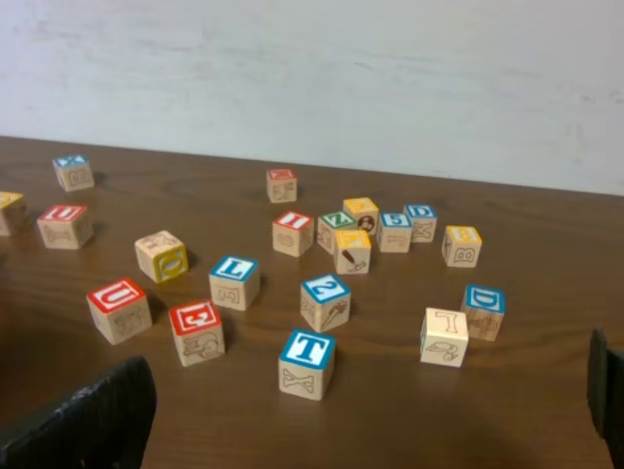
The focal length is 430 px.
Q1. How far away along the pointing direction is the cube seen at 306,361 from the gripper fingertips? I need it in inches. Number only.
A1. 5.7

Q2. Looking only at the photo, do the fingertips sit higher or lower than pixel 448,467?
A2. higher

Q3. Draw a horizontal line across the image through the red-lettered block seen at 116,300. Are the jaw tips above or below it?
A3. below

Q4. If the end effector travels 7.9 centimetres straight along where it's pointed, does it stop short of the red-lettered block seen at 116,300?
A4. yep

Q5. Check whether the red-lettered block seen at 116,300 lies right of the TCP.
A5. nope

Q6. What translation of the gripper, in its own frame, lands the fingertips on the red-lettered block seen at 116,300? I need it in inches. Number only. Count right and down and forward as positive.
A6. -7.1, 3.8, 7.3

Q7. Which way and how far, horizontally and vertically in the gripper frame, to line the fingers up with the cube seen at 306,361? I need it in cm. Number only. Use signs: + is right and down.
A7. -4.0, 11.4

